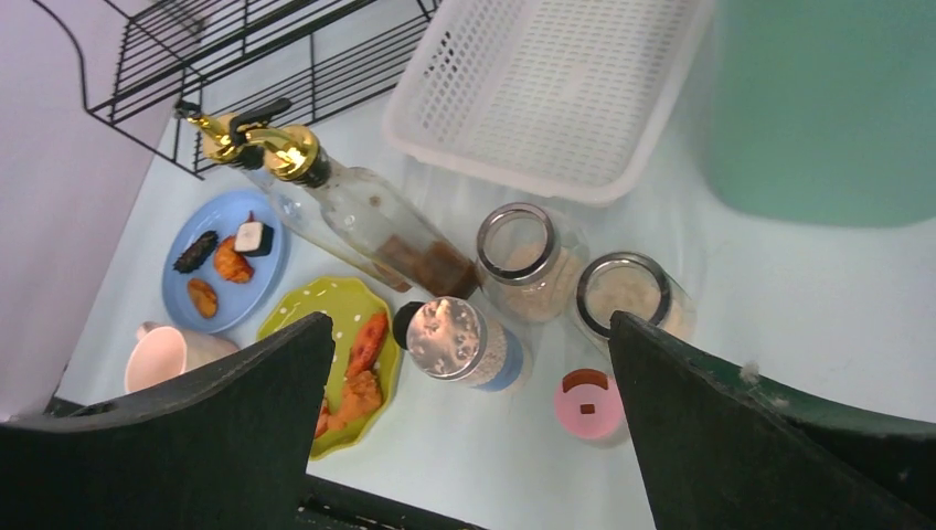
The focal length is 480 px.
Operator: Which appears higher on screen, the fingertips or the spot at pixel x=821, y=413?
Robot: the fingertips
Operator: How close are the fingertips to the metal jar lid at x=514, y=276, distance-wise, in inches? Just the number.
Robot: 9.1
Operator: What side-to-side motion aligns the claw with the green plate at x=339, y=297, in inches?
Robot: 6.0 to the left
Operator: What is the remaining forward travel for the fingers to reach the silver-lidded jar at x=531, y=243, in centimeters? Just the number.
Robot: 17.6
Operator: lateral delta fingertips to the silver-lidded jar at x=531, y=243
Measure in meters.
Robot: 0.048 to the right
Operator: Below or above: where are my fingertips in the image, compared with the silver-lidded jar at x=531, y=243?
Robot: below
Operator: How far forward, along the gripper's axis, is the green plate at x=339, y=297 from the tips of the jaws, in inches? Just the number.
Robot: 9.3
